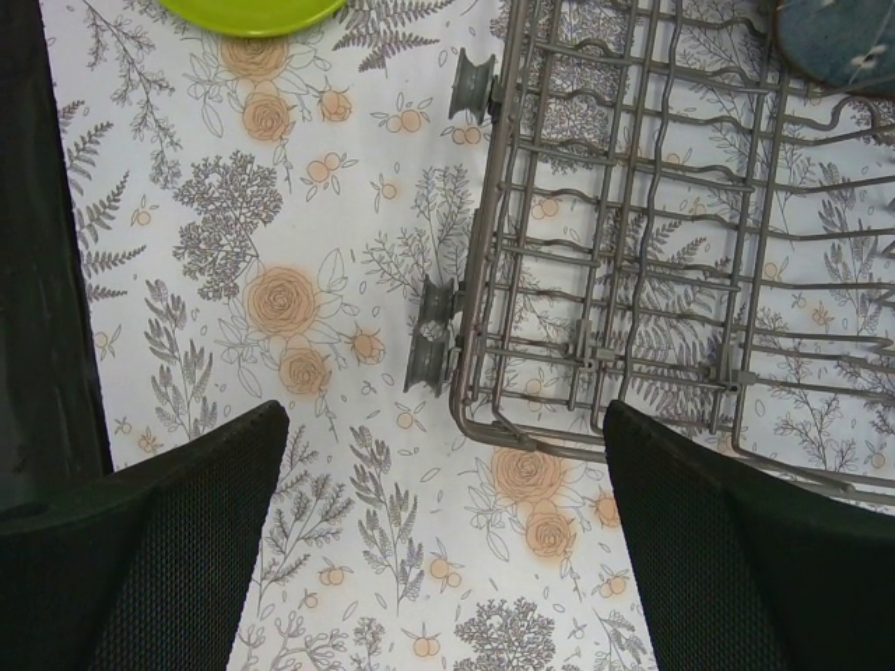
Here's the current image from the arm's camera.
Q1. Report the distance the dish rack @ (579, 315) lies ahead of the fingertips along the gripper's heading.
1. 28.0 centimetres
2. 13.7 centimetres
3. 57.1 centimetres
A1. 2

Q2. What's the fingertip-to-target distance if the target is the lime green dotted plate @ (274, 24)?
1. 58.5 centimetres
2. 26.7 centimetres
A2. 2

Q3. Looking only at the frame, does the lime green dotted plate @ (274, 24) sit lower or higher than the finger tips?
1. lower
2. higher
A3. 2

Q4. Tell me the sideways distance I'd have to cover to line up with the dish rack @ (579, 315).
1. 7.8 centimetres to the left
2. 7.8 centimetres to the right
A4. 2

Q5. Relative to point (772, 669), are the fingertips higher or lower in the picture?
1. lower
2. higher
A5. 2

